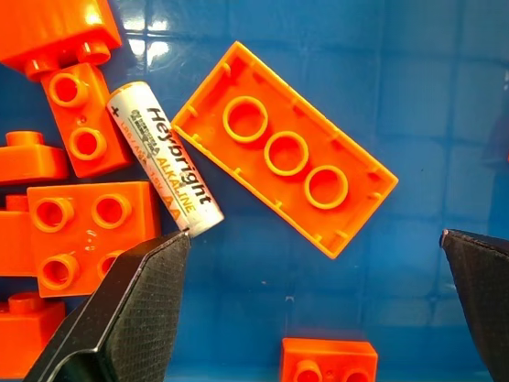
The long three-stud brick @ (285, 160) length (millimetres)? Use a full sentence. The estimate for the length of the long three-stud brick @ (285, 160) is 66 mm.
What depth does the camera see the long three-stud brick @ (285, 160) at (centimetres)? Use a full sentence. The long three-stud brick @ (285, 160) lies at roughly 11.5 cm from the camera.
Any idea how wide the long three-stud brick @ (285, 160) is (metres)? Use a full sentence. The real-world width of the long three-stud brick @ (285, 160) is close to 0.032 m.
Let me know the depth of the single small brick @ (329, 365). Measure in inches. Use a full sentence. The z-distance from the camera to the single small brick @ (329, 365) is 4.8 in.
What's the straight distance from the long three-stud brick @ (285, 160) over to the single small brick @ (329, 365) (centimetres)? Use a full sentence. Taking depth into account, the long three-stud brick @ (285, 160) and the single small brick @ (329, 365) are 7.0 cm apart.
